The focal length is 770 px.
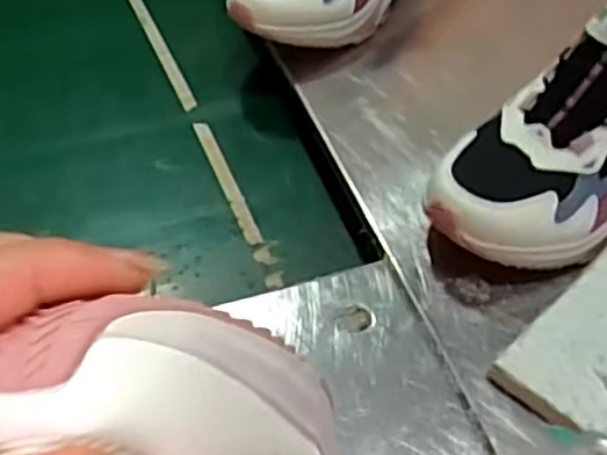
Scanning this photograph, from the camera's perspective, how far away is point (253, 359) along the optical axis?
171 mm

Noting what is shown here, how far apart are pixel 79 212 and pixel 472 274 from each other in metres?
0.265

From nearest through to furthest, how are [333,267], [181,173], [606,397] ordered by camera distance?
1. [606,397]
2. [333,267]
3. [181,173]

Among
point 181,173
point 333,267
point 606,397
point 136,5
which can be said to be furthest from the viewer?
point 136,5

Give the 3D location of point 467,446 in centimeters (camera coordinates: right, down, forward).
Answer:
(8.3, 11.2, 40.1)

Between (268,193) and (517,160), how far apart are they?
17.5cm

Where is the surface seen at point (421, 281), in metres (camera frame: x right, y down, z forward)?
(0.069, 0.032, 0.463)

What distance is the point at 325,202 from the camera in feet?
1.787

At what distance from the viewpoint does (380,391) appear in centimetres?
41.5

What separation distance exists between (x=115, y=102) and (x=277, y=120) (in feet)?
0.433

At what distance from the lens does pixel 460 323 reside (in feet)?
1.461

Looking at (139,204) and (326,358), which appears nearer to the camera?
(326,358)

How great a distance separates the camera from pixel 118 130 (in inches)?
22.78

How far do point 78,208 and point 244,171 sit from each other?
0.398ft

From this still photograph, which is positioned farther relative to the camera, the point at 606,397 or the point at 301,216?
the point at 301,216

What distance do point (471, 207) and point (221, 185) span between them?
195mm

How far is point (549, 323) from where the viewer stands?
1.394 feet

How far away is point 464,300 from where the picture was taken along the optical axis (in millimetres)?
458

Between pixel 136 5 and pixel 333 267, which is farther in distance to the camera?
pixel 136 5

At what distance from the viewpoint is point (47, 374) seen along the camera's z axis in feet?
0.471

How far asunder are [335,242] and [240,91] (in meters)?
0.167

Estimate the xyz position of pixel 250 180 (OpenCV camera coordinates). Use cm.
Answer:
(-3.9, -3.4, 55.3)

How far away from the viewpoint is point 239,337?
169 millimetres
